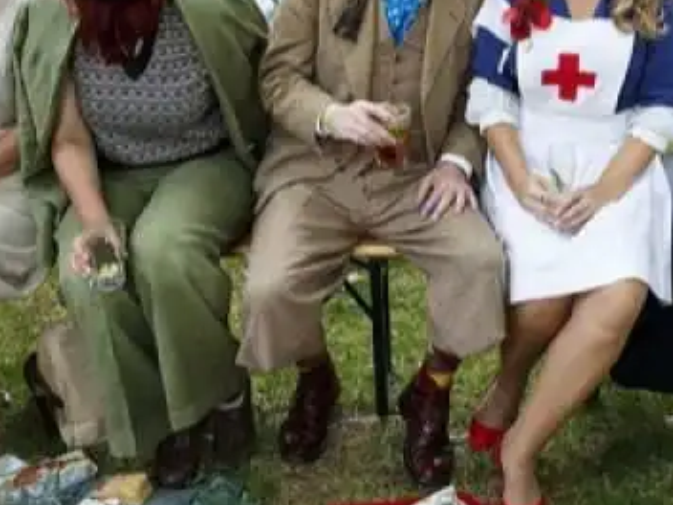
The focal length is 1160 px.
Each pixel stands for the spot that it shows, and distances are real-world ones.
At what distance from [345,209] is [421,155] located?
0.25m

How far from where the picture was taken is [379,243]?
302 centimetres

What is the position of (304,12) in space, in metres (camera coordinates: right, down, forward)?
(-0.08, -0.62, 3.00)

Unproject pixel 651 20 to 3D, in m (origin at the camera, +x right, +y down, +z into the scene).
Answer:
(0.76, -0.56, 2.74)

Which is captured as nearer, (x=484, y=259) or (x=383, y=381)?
(x=484, y=259)

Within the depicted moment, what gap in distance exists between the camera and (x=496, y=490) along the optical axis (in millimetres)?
3028

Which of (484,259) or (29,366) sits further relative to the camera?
(29,366)

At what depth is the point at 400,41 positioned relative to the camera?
9.72 ft

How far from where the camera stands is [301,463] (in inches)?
125

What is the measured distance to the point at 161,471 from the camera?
10.1 ft

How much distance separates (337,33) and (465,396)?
1.15 metres

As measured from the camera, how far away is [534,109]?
290 centimetres

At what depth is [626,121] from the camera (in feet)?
9.37

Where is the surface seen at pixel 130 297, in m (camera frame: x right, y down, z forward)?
(-0.51, 0.11, 2.94)

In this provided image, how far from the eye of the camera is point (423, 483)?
304 cm

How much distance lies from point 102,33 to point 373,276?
957 millimetres

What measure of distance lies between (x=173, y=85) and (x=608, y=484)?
1.53 metres

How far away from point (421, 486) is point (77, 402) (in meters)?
0.93

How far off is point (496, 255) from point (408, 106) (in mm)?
458

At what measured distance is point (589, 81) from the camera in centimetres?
280
